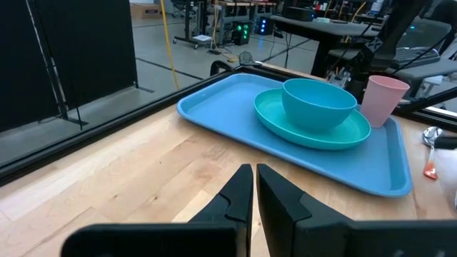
* **the turquoise plate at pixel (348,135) lateral offset from jaws:** Right: 23 centimetres
* **forward distance from the fingertips along the gripper's pointing direction to the tray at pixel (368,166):** 27 centimetres
* **end effector lateral offset to the tray:** Right: 24 centimetres
* **the turquoise plate along-axis offset from the fingertips:** 35 centimetres
